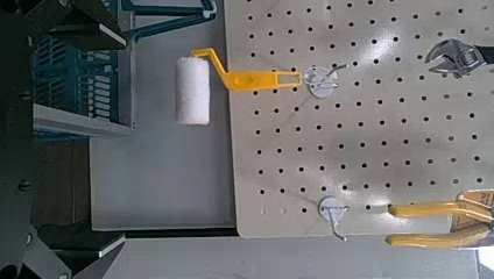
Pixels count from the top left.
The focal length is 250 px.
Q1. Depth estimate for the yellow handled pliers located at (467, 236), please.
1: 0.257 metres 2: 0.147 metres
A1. 1

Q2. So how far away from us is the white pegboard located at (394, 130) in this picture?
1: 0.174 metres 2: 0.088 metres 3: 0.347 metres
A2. 3

